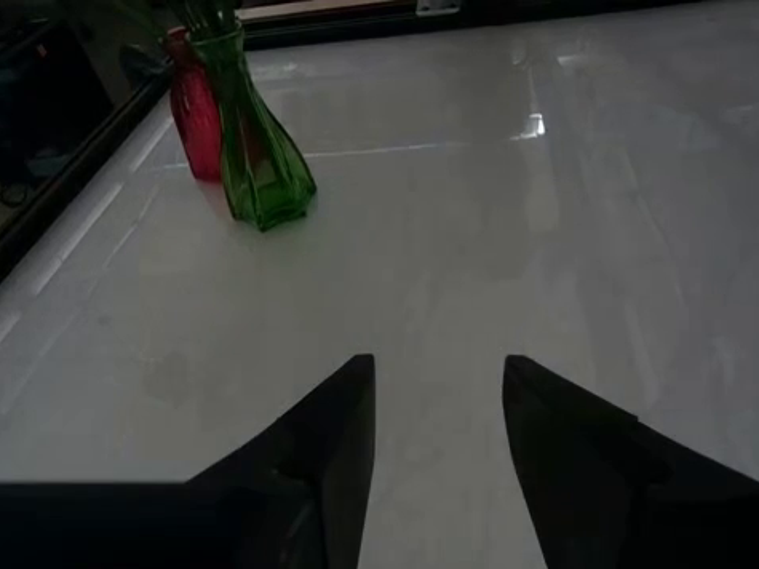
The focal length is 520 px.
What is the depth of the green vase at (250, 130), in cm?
32.5
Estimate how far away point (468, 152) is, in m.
0.409
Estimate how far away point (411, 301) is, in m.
0.306
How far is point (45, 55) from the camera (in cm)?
200.4
